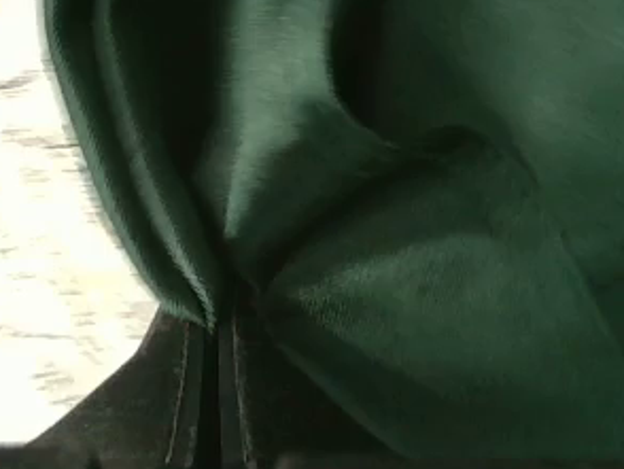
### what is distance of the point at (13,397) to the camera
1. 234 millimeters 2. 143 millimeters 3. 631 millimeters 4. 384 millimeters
1.

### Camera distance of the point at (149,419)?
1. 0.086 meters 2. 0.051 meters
1.

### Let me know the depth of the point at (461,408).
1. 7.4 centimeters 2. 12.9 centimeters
2.

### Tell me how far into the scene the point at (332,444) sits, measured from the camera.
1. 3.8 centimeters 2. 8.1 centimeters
2.

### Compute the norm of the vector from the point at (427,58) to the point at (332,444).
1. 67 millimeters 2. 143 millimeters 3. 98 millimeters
1.

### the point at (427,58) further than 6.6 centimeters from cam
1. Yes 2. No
1.

